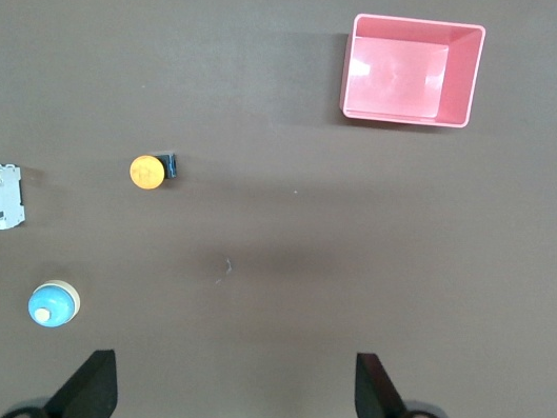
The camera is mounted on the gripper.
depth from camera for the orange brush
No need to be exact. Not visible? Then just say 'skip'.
skip
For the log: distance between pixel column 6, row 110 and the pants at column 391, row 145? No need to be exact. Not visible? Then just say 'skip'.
skip
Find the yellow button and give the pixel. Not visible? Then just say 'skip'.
column 146, row 170
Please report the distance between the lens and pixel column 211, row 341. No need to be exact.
24 inches
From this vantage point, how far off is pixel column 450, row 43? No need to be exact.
20 inches
